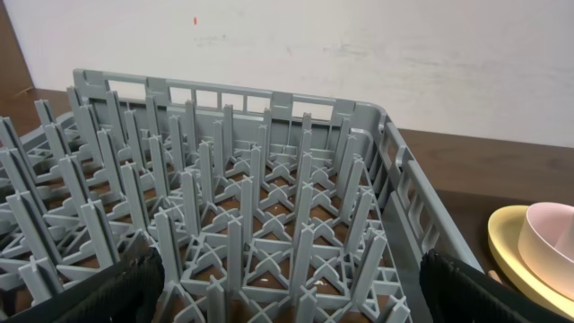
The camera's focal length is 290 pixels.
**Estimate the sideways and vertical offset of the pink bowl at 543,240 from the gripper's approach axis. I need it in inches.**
10 inches right, then 5 inches down.

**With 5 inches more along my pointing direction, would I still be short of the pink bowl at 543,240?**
Yep.

